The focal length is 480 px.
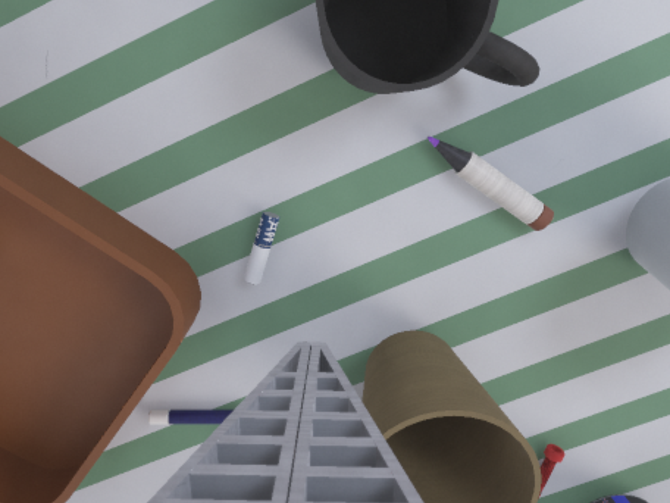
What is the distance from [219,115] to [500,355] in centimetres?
23.3

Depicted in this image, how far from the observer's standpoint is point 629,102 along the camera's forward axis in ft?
0.885

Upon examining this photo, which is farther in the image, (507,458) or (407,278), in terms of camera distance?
(407,278)

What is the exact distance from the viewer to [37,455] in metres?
0.335

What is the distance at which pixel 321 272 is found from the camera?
29.9cm

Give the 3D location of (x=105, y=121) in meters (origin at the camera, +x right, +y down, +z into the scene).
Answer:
(-0.130, -0.074, 0.270)

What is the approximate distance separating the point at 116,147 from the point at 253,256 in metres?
0.100

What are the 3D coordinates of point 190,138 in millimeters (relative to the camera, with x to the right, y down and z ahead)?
(-83, -64, 274)

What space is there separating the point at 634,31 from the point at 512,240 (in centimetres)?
12.8

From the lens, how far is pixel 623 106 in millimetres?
270

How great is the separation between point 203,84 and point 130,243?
3.83 inches

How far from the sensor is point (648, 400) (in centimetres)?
32.9

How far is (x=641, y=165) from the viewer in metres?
0.281

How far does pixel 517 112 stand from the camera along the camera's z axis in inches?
10.67

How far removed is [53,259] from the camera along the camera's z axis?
29.1 cm
